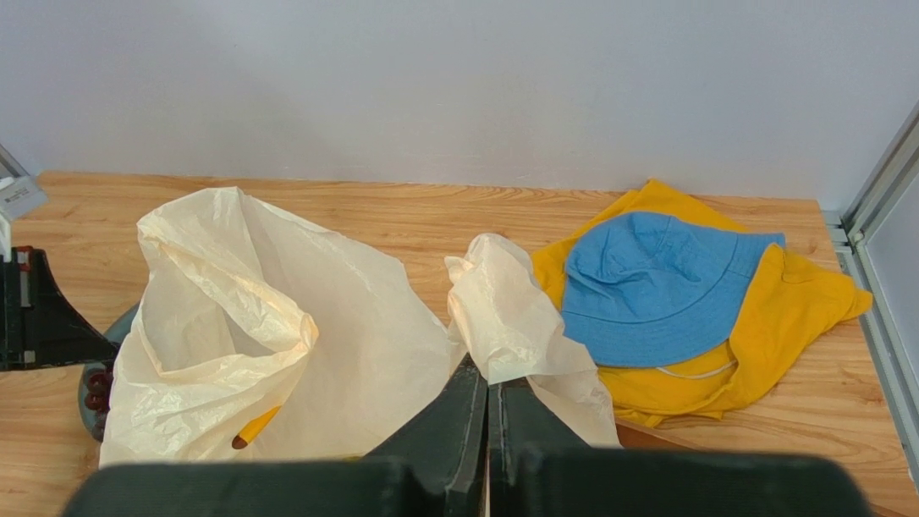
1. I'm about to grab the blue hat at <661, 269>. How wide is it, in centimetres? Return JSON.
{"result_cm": 18.4}
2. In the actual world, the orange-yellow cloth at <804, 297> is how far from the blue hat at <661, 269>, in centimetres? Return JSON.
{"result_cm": 15.4}
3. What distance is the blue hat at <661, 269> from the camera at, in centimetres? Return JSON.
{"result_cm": 60.1}
